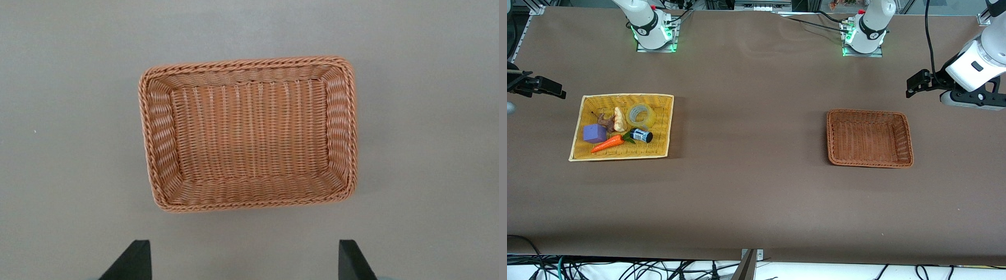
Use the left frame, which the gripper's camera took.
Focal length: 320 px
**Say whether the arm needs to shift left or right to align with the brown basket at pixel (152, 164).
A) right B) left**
B

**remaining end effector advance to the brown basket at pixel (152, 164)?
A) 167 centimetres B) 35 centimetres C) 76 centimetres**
B

